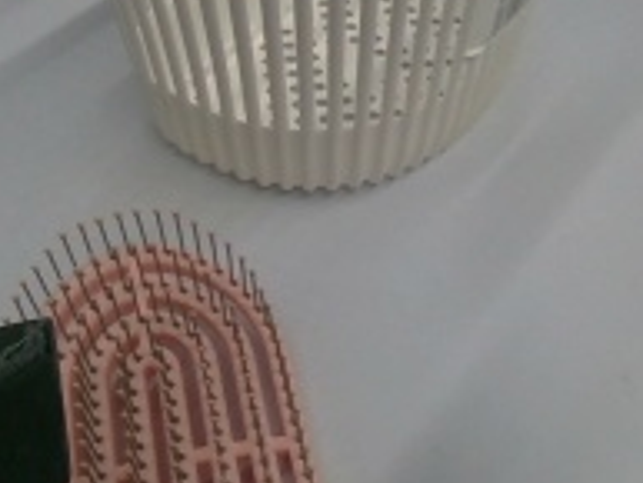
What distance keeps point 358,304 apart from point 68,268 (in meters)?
0.09

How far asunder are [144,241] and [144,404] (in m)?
0.06

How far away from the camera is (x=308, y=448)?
184 millimetres

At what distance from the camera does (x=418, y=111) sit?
0.714 ft

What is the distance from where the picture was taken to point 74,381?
0.615 ft

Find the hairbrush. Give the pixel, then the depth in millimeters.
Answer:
[181, 481], 173 millimeters

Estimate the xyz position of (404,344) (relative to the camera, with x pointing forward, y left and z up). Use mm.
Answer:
(208, -24, -30)

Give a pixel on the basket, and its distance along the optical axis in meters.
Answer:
(314,38), 0.188 meters

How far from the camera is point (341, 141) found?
21.7 cm

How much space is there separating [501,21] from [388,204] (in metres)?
0.07

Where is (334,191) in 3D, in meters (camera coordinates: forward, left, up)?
(0.243, -0.005, 0.016)

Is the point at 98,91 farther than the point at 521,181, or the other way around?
the point at 98,91

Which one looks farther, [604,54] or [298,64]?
[604,54]

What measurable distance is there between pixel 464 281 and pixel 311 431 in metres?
0.07

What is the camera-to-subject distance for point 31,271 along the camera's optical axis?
22.3 cm

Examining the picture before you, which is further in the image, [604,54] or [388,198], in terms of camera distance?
[604,54]

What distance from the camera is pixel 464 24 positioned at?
0.20 metres

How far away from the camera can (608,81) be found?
27.9 cm

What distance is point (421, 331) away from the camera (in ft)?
0.69
